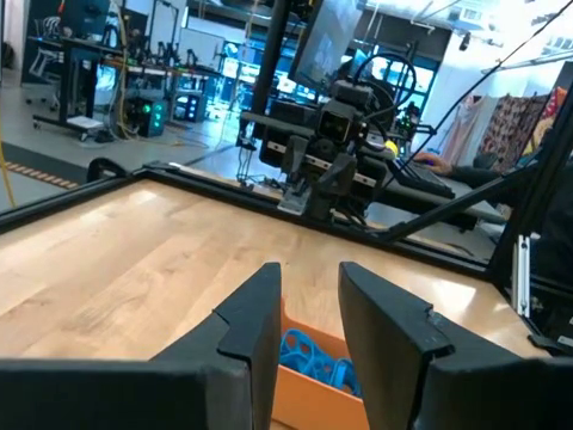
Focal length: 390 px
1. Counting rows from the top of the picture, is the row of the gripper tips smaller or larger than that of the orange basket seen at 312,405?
smaller
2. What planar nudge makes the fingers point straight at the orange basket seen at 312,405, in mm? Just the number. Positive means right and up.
17, -171
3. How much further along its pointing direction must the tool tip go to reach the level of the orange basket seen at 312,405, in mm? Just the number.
123
